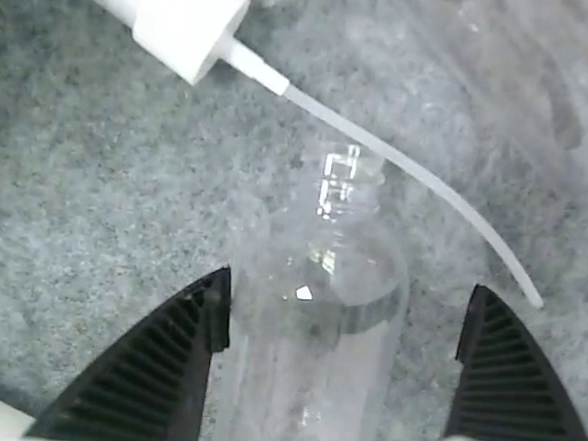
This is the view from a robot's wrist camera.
[request] how far away is the point at (243, 104) from the camera in this shot
Tell me briefly.
[reply] Its depth is about 5.5 inches.
[request] what is distance of the point at (337, 352) to the camera
Tell me briefly.
[reply] 6.3 inches or so.
[request] What depth does the camera see the point at (10, 427) at? Tell me briefly.
[reply] The point at (10, 427) sits about 5.7 inches away.
[request] Camera-to-point at (39, 234) range? Tell me briefly.
[reply] About 5.7 inches from the camera.
[request] What depth would a depth sensor at the camera report for the point at (515, 190)? Tell me briefly.
[reply] 6.0 inches, roughly.
[request] I want to know how far the point at (249, 328) is from the camera. Tell me briefly.
[reply] I'd estimate 5.7 inches.
[request] Distance, the point at (515, 190) to the point at (243, 104)? Tell me briefly.
[reply] That's roughly 3.2 inches.
[request] How far apart, point to point, are the point at (337, 352) and the point at (249, 328)? Tell me briefly.
[reply] Roughly 1.2 inches.
